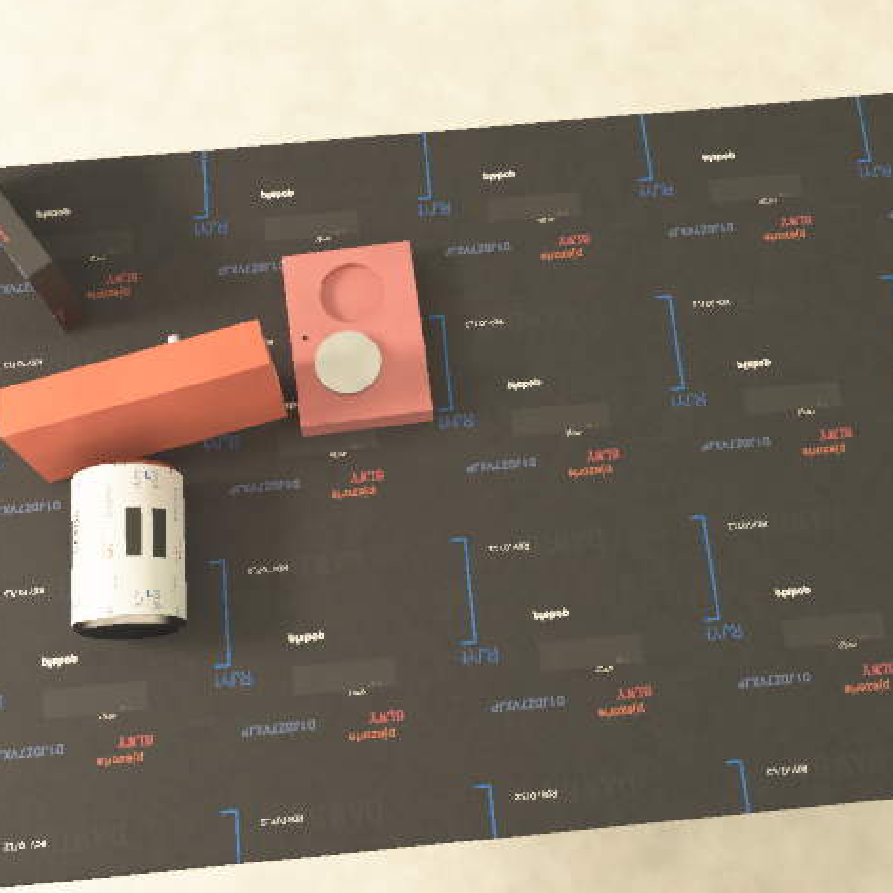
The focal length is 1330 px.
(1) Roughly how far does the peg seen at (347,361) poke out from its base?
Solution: ~7 millimeters
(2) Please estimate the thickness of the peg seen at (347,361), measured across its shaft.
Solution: ~47 millimeters
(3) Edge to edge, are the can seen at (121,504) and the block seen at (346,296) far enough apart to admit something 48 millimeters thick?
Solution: yes
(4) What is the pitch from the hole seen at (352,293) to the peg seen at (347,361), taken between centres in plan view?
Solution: ~56 millimeters
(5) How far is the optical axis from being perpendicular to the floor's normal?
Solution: ~73 deg
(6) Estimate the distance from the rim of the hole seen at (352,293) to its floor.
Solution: ~8 millimeters
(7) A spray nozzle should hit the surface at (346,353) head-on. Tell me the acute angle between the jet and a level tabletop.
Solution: ~90 deg
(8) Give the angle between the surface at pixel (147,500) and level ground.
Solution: ~33 deg
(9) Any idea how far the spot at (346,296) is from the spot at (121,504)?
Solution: ~228 millimeters
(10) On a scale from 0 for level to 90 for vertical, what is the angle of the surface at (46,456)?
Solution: ~90 deg
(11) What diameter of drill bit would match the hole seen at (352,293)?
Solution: ~47 millimeters
